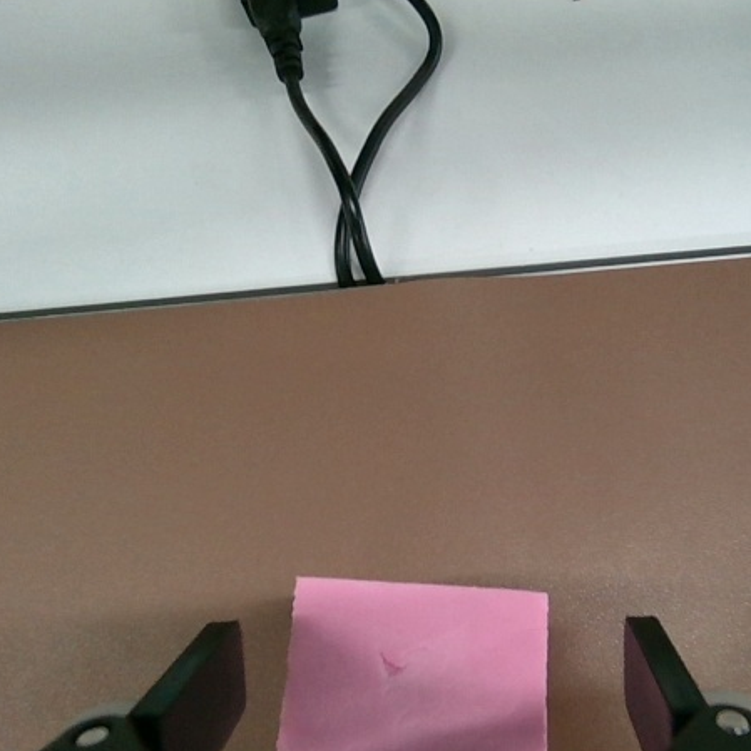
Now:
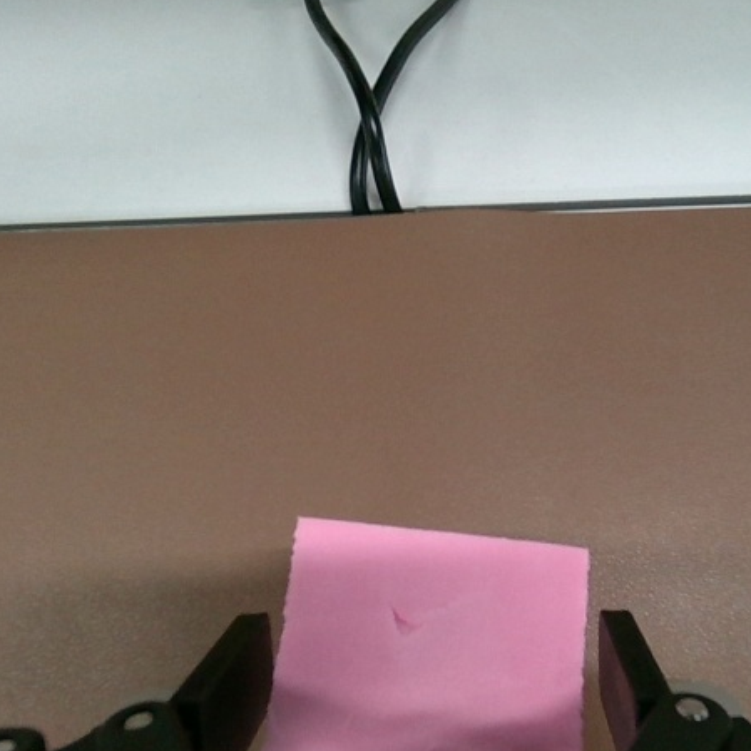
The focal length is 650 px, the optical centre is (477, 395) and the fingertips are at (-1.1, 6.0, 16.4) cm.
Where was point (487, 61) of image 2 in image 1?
[456, 137]
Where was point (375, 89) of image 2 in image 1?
[354, 171]
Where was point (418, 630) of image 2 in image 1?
[404, 671]
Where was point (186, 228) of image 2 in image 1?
[185, 307]
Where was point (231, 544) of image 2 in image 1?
[239, 595]
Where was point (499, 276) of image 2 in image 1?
[473, 338]
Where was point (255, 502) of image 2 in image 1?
[259, 556]
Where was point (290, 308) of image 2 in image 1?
[283, 377]
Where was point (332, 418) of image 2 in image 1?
[326, 476]
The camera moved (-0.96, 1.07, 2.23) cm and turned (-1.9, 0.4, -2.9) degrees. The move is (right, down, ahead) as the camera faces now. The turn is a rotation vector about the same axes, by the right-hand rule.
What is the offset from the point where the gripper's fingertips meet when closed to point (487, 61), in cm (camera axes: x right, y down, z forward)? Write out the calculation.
Same point in image 1: (456, 137)
Lens distortion: small
Without the rotation = (456, 137) rotated by (1.9, -0.4, 2.9) degrees = (465, 111)
Disparity in y = 111 - 61 = 50 px
Pixels from centre = 111 - 395 = -284 px
Depth = (focal length * move down - pixels from centre * move ahead) / disparity = (650 * 1.07 - (-284) * 2.23) / 50 = (695.5 - (-633.32)) / 50 = 1328.82 / 50 = 26.6 cm
Right of the camera = (x - centre x) * depth / focal length = (487 - 477) * 26.6 / 650 = 0.4 cm
Down from the camera = (y - centre y) * depth / focal length = (61 - 395) * 26.6 / 650 = -13.7 cm
From the fingertips = (right, down, depth) - fingertips = (0.4, -13.7, 26.6) - (-1.1, 6.0, 16.4) = (1.5, -19.7, 10.2) cm
Between the fingers? no
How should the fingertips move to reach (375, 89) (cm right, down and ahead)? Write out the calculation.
Same point in image 1: (354, 171)
Lens distortion: small
Without the rotation = (354, 171) rotated by (1.9, -0.4, 2.9) degrees = (360, 140)
Disparity in y = 140 - 89 = 51 px
Pixels from centre = 140 - 395 = -255 px
Depth = (focal length * move down - pixels from centre * move ahead) / disparity = (650 * 1.07 - (-255) * 2.23) / 51 = (695.5 - (-568.65)) / 51 = 1264.15 / 51 = 24.8 cm
Right of the camera = (x - centre x) * depth / focal length = (375 - 477) * 24.8 / 650 = -3.9 cm
Down from the camera = (y - centre y) * depth / focal length = (89 - 395) * 24.8 / 650 = -11.7 cm
From the fingertips = (right, down, depth) - fingertips = (-3.9, -11.7, 24.8) - (-1.1, 6.0, 16.4) = (-2.8, -17.7, 8.4) cm
Between the fingers? no
